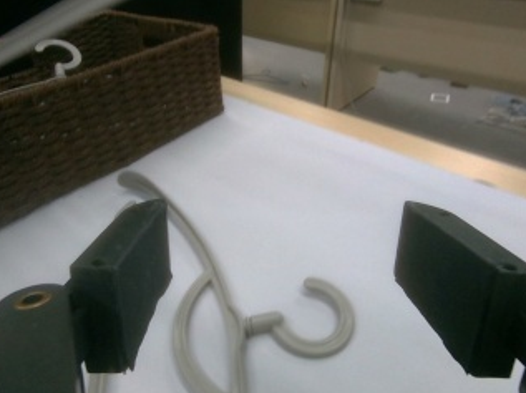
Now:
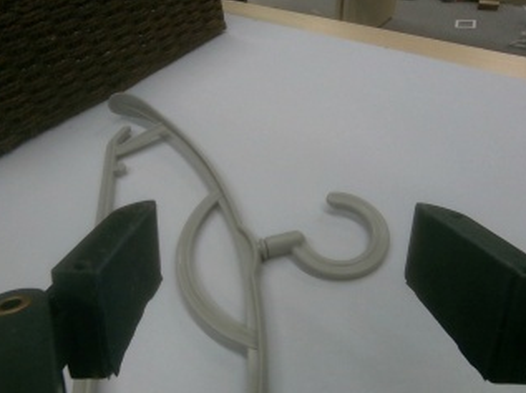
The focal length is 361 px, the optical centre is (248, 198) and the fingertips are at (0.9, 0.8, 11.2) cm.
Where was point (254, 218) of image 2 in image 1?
[241, 297]
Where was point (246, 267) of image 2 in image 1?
[233, 342]
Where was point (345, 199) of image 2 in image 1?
[320, 284]
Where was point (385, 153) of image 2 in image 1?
[355, 241]
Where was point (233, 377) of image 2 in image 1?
out of view
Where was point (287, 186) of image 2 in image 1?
[271, 268]
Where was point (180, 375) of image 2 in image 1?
out of view
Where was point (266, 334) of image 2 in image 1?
out of view
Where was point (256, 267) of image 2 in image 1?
[241, 343]
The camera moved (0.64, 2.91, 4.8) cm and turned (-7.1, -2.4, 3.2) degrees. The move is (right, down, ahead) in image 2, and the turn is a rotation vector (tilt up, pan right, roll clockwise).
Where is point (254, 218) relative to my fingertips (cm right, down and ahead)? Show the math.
Match in image 1: (241, 297)
Lens distortion: small
With the camera's turn undone = (241, 297) rotated by (7.1, 2.4, -3.2) degrees = (260, 250)
Shift in y = 250 - 218 = 32 px
Pixels from centre = 250 - 198 = 52 px
Depth = (focal length * move down - pixels from centre * move ahead) / shift = (361 * 2.91 - 52 * 4.8) / 32 = (1050.51 - 249.6) / 32 = 800.91 / 32 = 25.0 cm
Right of the camera = (x - centre x) * depth / focal length = (254 - 248) * 25.0 / 361 = 0.4 cm
Down from the camera = (y - centre y) * depth / focal length = (218 - 198) * 25.0 / 361 = 1.4 cm
Offset = (right, down, depth) - fingertips = (0.4, 1.4, 25.0) - (0.9, 0.8, 11.2) = (-0.5, 0.6, 13.8) cm
Between the fingers? no
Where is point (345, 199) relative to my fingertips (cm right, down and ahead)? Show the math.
Match in image 1: (320, 284)
Lens distortion: small
With the camera's turn undone = (320, 284) rotated by (7.1, 2.4, -3.2) degrees = (338, 234)
Shift in y = 234 - 199 = 35 px
Pixels from centre = 234 - 198 = 36 px
Depth = (focal length * move down - pixels from centre * move ahead) / shift = (361 * 2.91 - 36 * 4.8) / 35 = (1050.51 - 172.8) / 35 = 877.71 / 35 = 25.1 cm
Right of the camera = (x - centre x) * depth / focal length = (345 - 248) * 25.1 / 361 = 6.7 cm
Down from the camera = (y - centre y) * depth / focal length = (199 - 198) * 25.1 / 361 = 0.1 cm
Offset = (right, down, depth) - fingertips = (6.7, 0.1, 25.1) - (0.9, 0.8, 11.2) = (5.8, -0.7, 13.9) cm
Between the fingers? no
